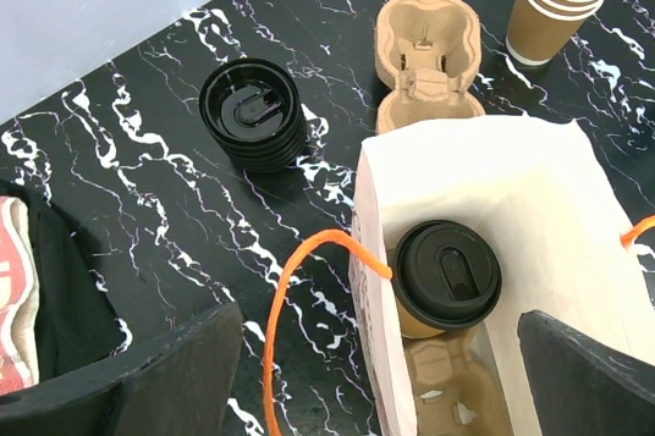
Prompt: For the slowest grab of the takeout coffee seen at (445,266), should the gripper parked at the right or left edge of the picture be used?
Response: left

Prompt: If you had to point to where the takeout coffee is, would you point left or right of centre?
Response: right

